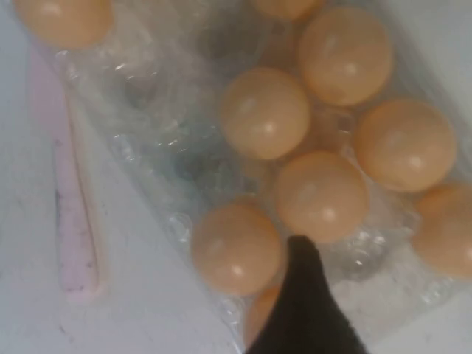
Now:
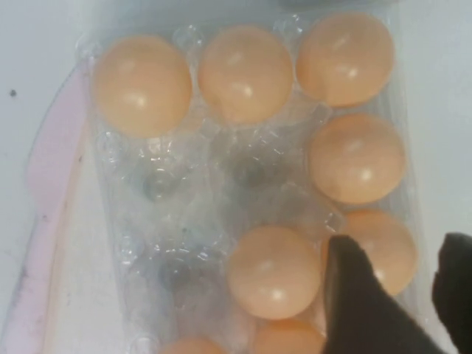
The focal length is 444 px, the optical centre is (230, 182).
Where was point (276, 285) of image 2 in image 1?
[264, 119]
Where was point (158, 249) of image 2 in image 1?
[164, 139]
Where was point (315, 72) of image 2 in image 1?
out of view
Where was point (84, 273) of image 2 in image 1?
[109, 181]
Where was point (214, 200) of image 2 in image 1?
[199, 76]
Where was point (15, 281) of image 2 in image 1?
[53, 204]
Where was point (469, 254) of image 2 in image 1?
on the gripper
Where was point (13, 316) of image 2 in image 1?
[61, 235]
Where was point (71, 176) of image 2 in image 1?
[68, 97]
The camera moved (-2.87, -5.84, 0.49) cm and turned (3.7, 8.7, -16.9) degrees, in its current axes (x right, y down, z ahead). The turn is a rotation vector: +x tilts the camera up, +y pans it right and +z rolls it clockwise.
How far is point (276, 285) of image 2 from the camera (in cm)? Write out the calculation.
In image 1: (264, 119)
Lens distortion: small
Corrected for the turn = (264, 119) rotated by (-3.7, -8.7, 16.9) degrees = (210, 150)
Shift in y = 150 − 285 = -135 px
Pixels from centre = 150 − 182 = -32 px
Depth = (focal length × move down − pixels from centre × move ahead) / shift = (444 × (-5.84) − (-32) × 0.49) / (-135) = (-2592.96 − (-15.68)) / (-135) = -2577.28 / (-135) = 19.1 cm
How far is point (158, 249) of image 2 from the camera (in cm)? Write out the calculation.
In image 1: (164, 139)
Lens distortion: small
Corrected for the turn = (164, 139) rotated by (-3.7, -8.7, 16.9) degrees = (106, 139)
Shift in y = 139 − 249 = -110 px
Pixels from centre = 139 − 182 = -43 px
Depth = (focal length × move down − pixels from centre × move ahead) / shift = (444 × (-5.84) − (-43) × 0.49) / (-110) = (-2592.96 − (-21.07)) / (-110) = -2571.89 / (-110) = 23.4 cm
